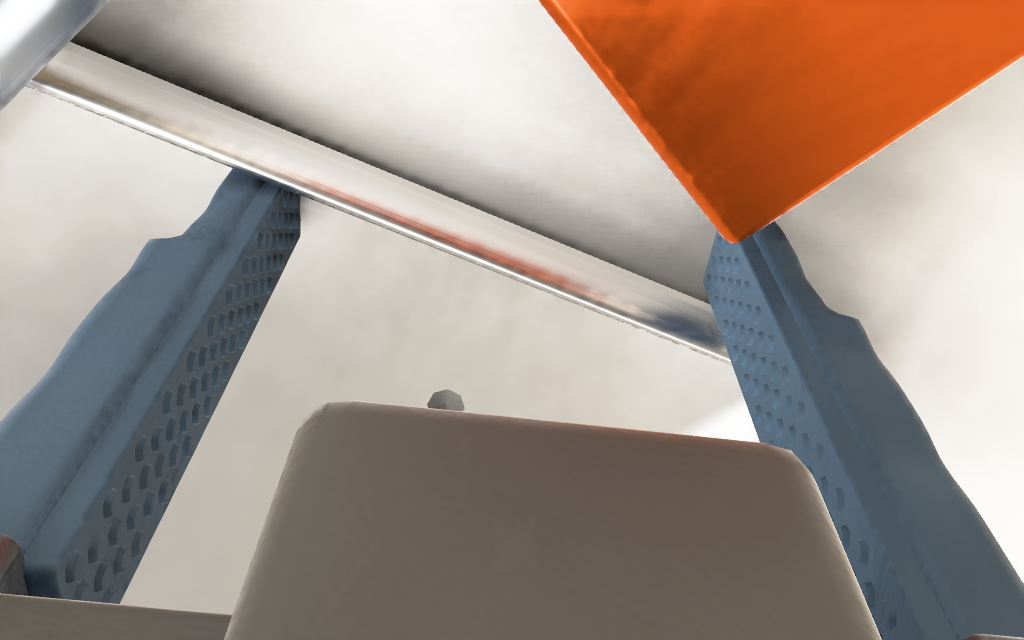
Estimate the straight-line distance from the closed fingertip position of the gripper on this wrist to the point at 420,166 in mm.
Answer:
21

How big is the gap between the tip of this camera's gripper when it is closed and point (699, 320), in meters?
0.04

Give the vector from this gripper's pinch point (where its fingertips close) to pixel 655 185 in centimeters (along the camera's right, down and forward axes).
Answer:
(2.9, -0.7, 0.2)

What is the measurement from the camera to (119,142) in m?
0.16

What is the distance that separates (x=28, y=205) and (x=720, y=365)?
14.8cm

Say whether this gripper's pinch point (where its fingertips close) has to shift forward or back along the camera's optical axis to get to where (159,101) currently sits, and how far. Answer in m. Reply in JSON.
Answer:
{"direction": "back", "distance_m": 0.020}

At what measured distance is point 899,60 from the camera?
0.348 ft

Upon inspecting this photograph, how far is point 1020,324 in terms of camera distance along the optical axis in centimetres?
18.5

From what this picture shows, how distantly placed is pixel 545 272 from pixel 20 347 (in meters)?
0.12

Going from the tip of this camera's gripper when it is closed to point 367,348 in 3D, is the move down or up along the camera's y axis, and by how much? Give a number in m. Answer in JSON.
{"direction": "down", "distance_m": 0.026}

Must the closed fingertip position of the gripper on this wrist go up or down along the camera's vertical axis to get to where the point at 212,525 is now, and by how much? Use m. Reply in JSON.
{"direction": "down", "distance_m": 0.072}

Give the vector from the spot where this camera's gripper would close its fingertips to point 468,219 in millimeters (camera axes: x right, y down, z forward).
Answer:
(-8, 0, -6)

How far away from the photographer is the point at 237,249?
0.422ft

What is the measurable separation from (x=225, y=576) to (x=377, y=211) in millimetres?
129

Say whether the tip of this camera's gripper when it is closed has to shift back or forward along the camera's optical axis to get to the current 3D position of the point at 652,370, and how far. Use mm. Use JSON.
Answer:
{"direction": "forward", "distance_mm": 22}

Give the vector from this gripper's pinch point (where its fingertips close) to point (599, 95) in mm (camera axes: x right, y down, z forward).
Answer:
(17, -23, -8)

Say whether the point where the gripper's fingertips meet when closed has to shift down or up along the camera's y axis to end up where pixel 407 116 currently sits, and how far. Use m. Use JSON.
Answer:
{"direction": "up", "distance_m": 0.020}

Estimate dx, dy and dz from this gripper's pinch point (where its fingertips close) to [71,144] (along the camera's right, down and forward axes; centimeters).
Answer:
(-8.4, -1.4, -0.4)

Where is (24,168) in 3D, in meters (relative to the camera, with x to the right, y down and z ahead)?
(-0.095, -0.030, 0.166)

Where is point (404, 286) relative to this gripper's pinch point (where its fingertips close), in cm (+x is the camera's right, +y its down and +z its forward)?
(-2.2, 1.2, 1.2)
